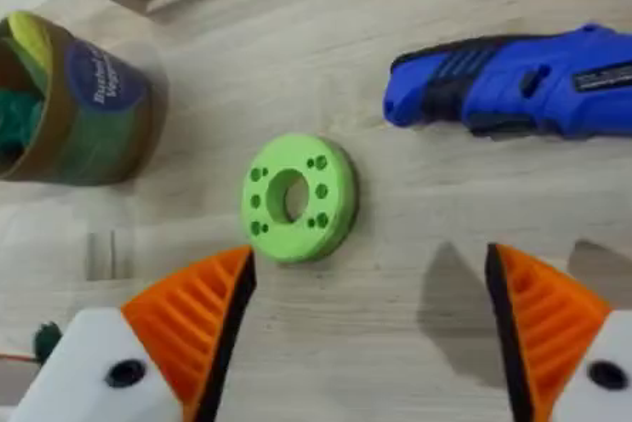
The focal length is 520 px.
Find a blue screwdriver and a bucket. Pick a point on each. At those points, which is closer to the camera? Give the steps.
Blue screwdriver: at (604, 76), depth ≈ 23.4 cm
Bucket: at (56, 104), depth ≈ 38.5 cm
Compare the depths: 23.4 < 38.5
Closer: blue screwdriver
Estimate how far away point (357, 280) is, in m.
0.344
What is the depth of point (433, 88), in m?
0.287
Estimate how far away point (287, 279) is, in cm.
37.4
